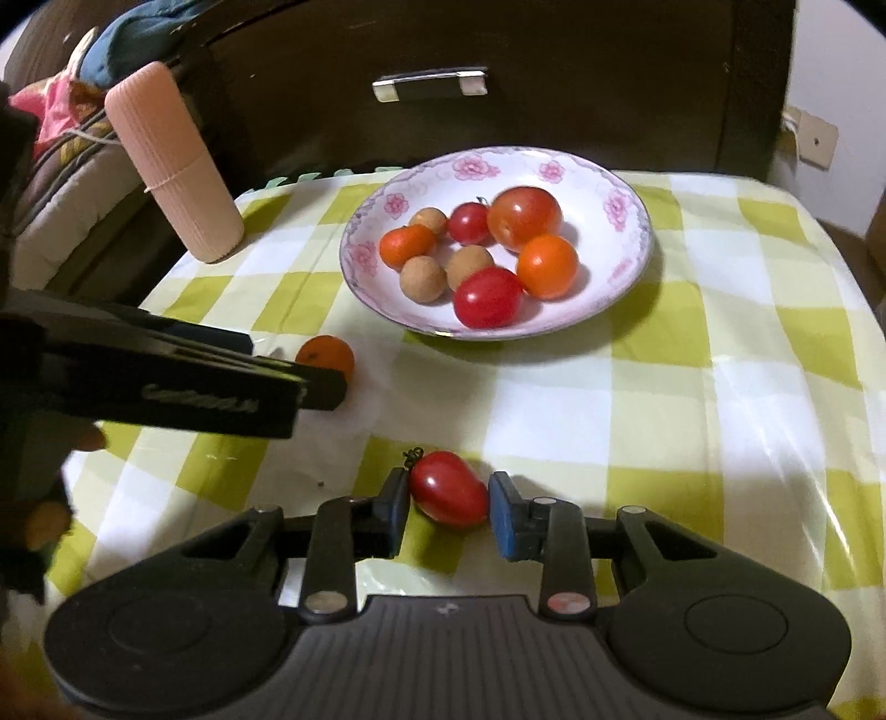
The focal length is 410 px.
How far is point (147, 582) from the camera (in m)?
0.05
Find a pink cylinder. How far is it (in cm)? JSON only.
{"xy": [149, 116], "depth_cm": 19.2}
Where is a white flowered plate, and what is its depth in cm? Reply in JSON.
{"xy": [604, 216], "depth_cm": 23.5}
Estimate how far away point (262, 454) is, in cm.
20.5
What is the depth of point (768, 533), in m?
0.13
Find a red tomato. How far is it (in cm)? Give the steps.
Position in the image: (447, 490)
Opposite edges: (421, 459), (475, 524)
Apparent size = √((475 − 421)² + (524 − 459)²) = 85 px
Real size ≈ 3.0 cm
Depth = focal length × real size / apparent size = 410 × 3.0 / 85 = 14.5 cm
